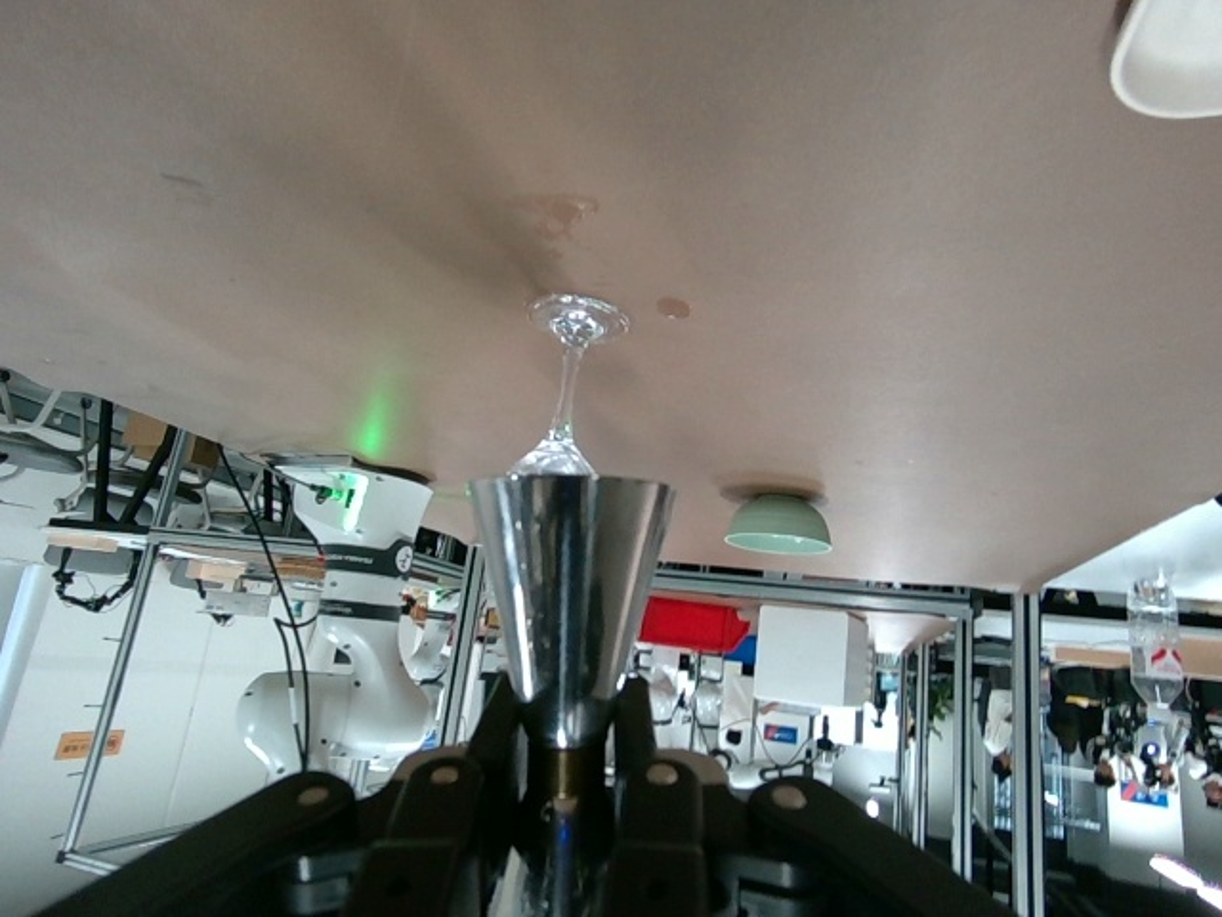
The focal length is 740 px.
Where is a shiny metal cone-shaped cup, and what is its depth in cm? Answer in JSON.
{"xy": [569, 543], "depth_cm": 12.8}
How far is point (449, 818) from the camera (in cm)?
10.3
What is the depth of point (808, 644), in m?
2.258
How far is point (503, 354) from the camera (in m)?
0.580
